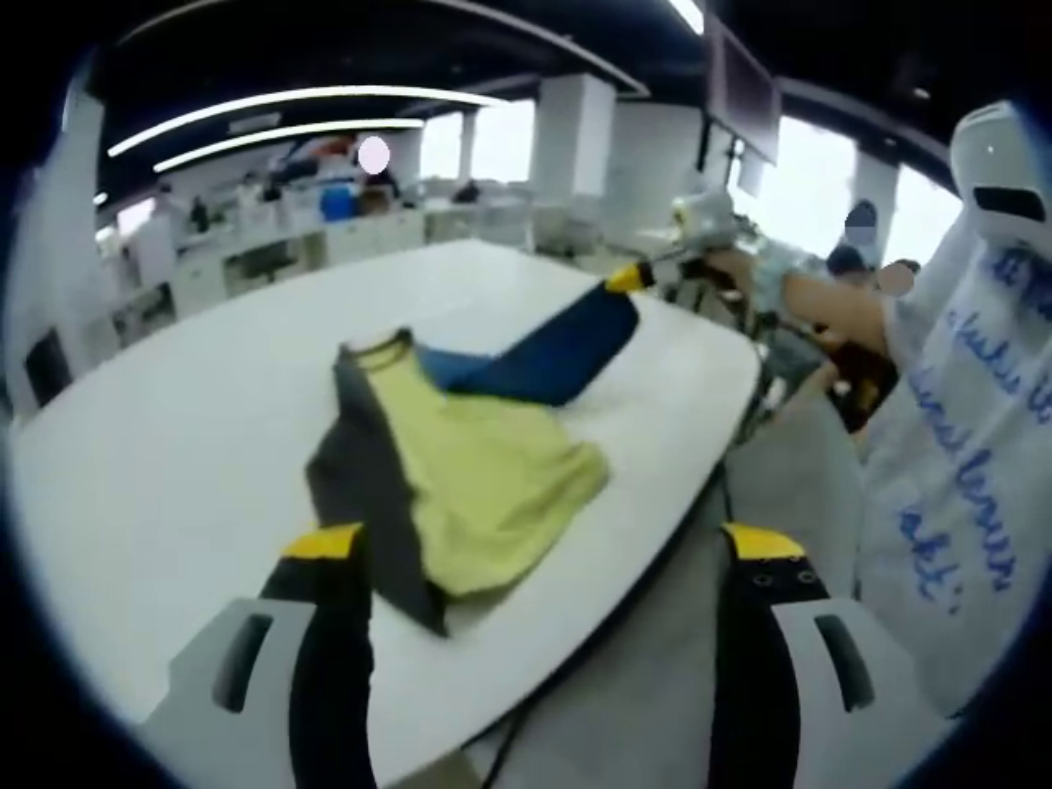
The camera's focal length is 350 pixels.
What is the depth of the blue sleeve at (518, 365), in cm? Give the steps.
True span ≈ 27.2 cm
Opposite edges: (448, 390), (639, 323)
Span in pixels = sqrt((639 - 448)^2 + (390 - 323)^2) = 202 px
Distance = focal length * true span / span in pixels = 350 * 27.2 / 202 = 47.1 cm
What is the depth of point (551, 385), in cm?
44.7
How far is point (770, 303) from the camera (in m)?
0.355
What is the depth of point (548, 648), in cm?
21.4
